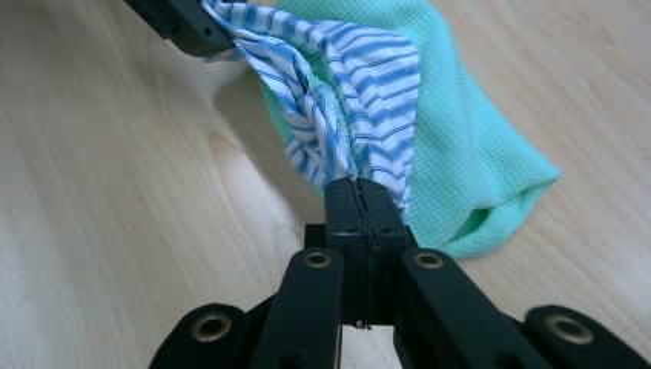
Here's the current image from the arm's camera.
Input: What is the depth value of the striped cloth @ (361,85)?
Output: The depth is 13 centimetres.
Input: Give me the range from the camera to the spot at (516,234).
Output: 17 centimetres, roughly.
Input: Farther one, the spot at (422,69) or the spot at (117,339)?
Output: The more distant is the spot at (422,69).
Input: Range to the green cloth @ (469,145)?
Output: That's 15 centimetres.
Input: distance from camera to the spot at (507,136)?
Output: The depth is 17 centimetres.
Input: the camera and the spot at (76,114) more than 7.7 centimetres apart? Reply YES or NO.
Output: YES.
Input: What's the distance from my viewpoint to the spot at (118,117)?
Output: Its depth is about 16 centimetres.
